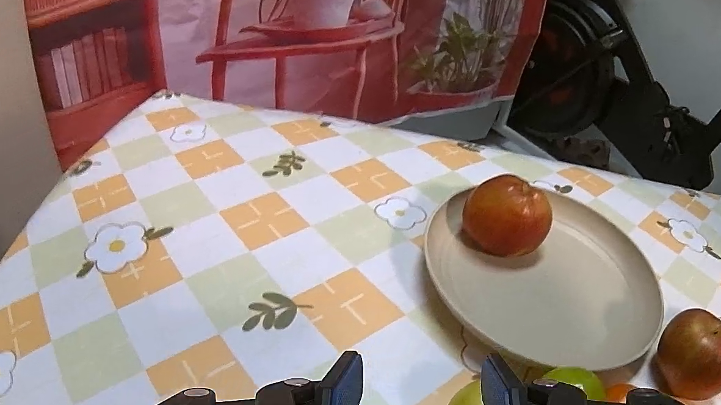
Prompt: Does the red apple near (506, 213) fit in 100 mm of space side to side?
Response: yes

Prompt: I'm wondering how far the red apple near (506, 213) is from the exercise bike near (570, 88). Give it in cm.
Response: 116.9 cm

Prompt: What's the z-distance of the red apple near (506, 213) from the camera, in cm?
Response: 33.7 cm

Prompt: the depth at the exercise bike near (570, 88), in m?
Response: 1.315 m

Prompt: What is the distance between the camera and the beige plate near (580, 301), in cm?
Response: 34.8 cm

